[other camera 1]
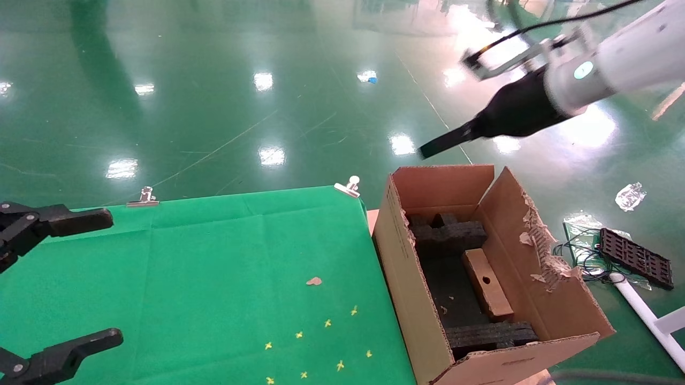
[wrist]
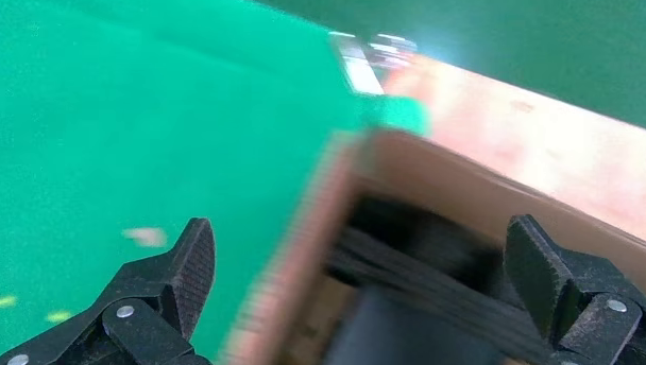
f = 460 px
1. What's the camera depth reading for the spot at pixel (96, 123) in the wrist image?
0.51 metres
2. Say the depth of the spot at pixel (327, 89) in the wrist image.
0.49 metres
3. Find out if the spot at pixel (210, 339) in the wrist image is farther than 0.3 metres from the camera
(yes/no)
yes
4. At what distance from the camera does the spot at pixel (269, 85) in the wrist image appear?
0.50 metres
